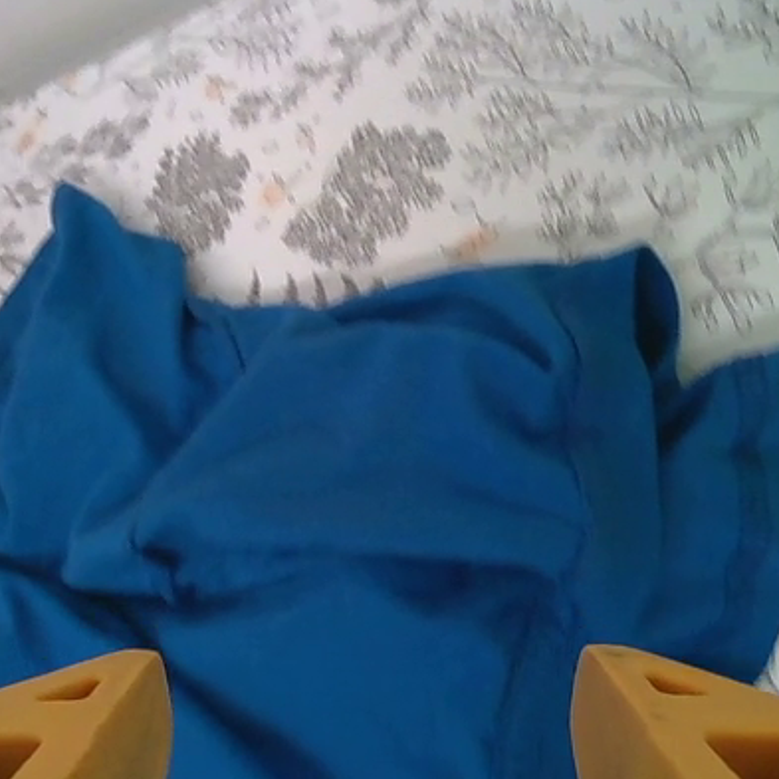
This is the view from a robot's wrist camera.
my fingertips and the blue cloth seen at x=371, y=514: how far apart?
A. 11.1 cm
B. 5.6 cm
A
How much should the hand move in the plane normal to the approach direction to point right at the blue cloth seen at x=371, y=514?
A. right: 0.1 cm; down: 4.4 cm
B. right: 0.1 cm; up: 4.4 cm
A
